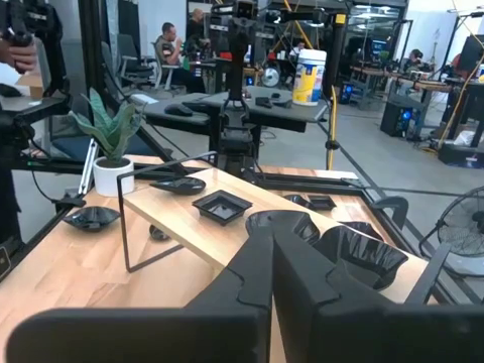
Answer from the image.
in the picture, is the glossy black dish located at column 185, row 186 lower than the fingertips No.
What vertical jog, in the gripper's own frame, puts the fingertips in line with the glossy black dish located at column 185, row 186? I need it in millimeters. Down 127mm.
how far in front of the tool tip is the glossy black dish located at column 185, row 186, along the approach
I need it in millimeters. 384mm.
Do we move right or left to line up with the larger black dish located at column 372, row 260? Right.
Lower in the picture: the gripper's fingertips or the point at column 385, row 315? The point at column 385, row 315.
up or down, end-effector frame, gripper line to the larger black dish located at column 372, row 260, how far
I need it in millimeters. Down 150mm.
